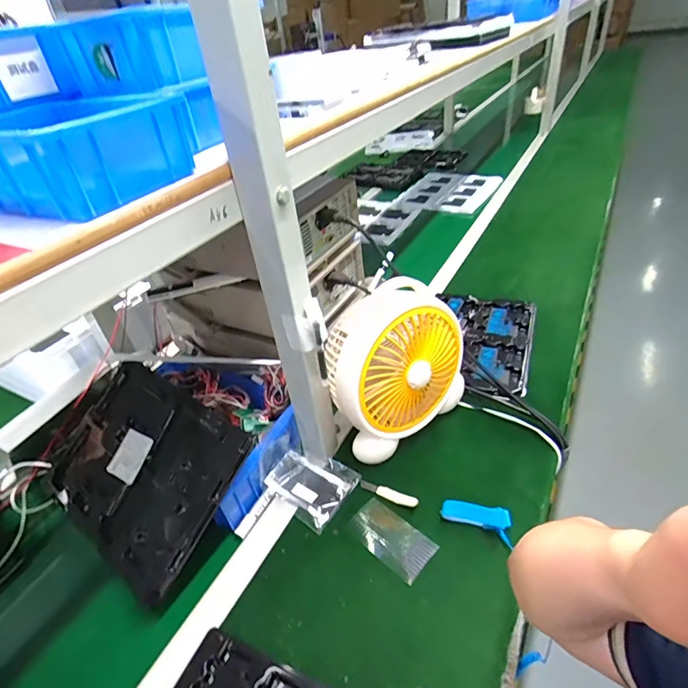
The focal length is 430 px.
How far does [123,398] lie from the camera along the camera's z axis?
2.071ft

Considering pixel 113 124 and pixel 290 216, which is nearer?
pixel 113 124

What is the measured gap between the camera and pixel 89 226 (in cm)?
31.4

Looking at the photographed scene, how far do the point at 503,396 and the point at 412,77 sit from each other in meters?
0.656

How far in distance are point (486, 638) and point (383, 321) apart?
1.218 ft

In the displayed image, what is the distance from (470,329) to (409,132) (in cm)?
149.1

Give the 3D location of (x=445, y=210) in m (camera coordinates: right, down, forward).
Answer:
(0.327, -0.431, 1.394)

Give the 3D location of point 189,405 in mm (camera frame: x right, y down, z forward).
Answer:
(-210, 84, 588)

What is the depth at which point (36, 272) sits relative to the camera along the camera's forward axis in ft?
0.959

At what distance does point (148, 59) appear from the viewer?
1.287 feet

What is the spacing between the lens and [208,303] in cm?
75.0

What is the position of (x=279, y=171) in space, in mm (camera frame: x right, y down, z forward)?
(-62, -166, 414)

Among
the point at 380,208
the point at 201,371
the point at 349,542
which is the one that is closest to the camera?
the point at 349,542

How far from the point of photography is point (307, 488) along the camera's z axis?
0.610m

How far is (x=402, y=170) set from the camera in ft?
5.404

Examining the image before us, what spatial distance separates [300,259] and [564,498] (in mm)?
1116

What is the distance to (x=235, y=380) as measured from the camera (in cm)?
69.4

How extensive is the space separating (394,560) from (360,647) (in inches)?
3.95

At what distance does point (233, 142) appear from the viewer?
1.288ft

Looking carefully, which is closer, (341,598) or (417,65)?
(341,598)

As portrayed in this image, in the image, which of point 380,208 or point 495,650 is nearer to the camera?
point 495,650

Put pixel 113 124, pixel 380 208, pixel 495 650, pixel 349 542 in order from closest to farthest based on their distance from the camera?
pixel 113 124, pixel 495 650, pixel 349 542, pixel 380 208

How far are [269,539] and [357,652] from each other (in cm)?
17.1
